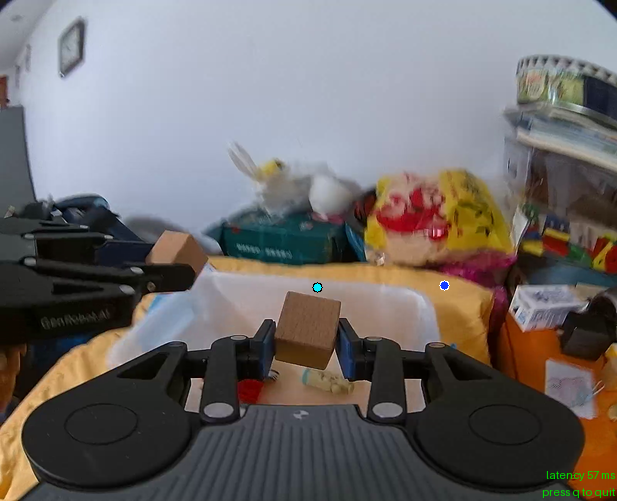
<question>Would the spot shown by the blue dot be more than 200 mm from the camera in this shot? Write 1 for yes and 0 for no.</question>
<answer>1</answer>
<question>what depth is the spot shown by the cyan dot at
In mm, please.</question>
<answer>approximately 296 mm</answer>
